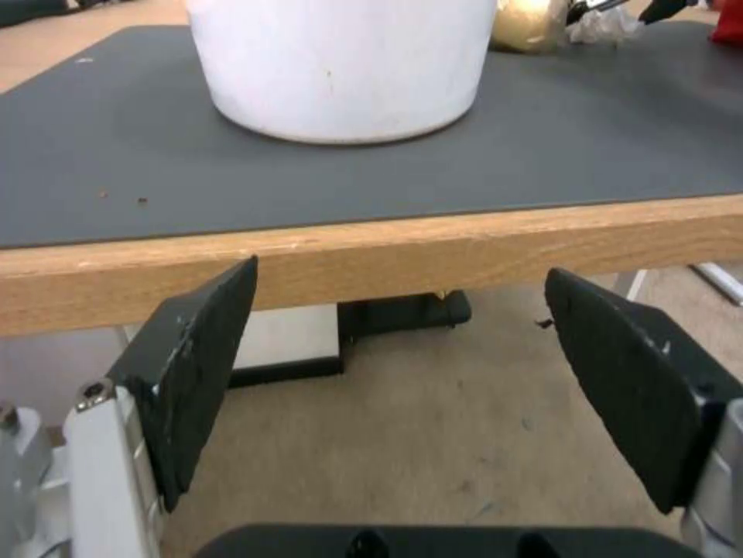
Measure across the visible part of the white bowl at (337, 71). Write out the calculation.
Actual span ≈ 16.7 cm
Edges: (203, 71), (481, 71)
Span in the image = 481 - 203 = 278 px
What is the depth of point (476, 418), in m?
1.009
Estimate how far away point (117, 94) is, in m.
0.266
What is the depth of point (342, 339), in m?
1.203
